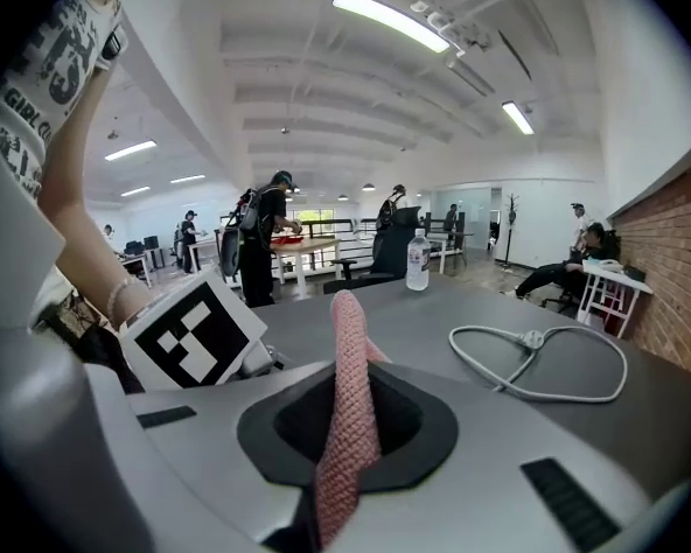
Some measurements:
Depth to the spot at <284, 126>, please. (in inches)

Looks like 133.2 in.

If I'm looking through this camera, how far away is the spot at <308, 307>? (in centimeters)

Looks like 49.0 cm.

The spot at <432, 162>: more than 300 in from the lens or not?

No.

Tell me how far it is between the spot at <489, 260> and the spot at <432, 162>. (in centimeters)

It comes to 353.4 cm.

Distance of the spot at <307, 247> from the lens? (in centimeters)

The depth is 165.3 cm.

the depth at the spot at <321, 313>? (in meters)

0.455 m or so.

